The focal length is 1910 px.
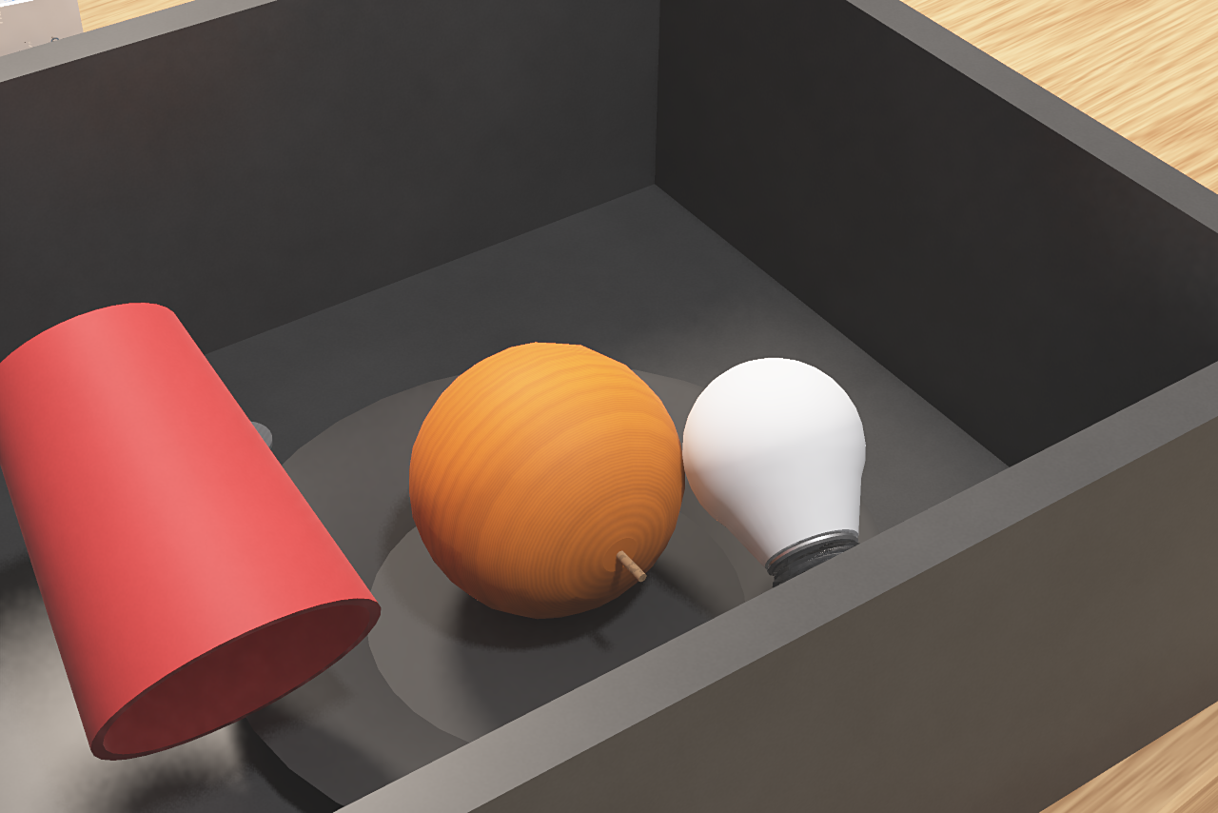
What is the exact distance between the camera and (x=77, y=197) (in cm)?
56.4

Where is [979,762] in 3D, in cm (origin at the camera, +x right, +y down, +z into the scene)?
(8.8, 8.4, 45.3)

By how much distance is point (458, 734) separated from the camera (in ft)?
1.637

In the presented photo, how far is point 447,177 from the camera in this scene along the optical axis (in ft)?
2.112

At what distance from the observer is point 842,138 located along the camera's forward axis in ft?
1.958

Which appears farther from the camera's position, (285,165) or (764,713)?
(285,165)

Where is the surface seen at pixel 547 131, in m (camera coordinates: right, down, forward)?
(-0.021, -0.095, 0.659)

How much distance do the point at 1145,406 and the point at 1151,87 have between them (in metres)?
0.375

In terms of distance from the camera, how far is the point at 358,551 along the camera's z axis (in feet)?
1.791

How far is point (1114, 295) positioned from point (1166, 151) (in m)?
0.233

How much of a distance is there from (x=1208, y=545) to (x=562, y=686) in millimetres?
170

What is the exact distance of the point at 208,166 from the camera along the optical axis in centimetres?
58.5

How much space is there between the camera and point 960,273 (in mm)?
572

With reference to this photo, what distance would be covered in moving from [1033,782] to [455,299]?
0.877 feet

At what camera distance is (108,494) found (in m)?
0.436

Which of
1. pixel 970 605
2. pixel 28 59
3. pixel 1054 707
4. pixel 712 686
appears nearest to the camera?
pixel 712 686

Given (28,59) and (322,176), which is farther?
(322,176)

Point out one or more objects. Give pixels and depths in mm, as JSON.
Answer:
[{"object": "bulb", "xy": [778, 463], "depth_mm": 488}]
